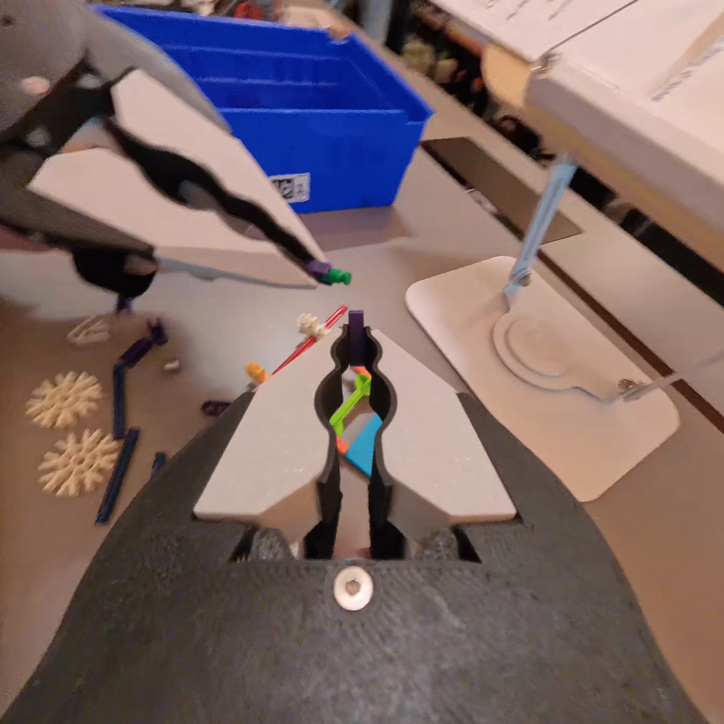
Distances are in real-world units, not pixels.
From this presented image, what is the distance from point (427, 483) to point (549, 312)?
0.328 meters

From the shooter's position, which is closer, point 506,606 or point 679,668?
point 506,606

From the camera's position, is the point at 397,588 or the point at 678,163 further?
the point at 678,163

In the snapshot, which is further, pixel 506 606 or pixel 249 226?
pixel 249 226

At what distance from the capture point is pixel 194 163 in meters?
0.132

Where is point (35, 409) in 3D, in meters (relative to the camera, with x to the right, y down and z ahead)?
(-0.203, 0.030, 0.202)

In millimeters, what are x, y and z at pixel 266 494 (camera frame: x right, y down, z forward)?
(-19, 27, 67)

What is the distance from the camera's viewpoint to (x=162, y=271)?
0.283m

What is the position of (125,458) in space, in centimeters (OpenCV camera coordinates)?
(-14.2, 5.8, 19.6)

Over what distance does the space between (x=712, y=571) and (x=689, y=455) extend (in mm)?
87

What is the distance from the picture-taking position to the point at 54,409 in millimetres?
203

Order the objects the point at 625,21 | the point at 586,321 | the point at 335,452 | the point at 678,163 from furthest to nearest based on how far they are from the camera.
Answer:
1. the point at 586,321
2. the point at 625,21
3. the point at 678,163
4. the point at 335,452

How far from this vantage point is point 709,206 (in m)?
0.142

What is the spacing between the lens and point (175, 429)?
8.48 inches

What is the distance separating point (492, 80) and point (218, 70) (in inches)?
13.29

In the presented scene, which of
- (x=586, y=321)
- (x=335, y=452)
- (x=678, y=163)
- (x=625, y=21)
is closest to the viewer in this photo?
(x=335, y=452)

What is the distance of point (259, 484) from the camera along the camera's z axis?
69 millimetres

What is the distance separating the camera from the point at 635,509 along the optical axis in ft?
0.793

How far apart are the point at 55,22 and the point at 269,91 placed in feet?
1.225

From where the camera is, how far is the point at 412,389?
0.096 m

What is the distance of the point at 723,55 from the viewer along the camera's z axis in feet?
0.517

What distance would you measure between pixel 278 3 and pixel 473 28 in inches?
20.39

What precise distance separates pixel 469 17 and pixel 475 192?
241mm
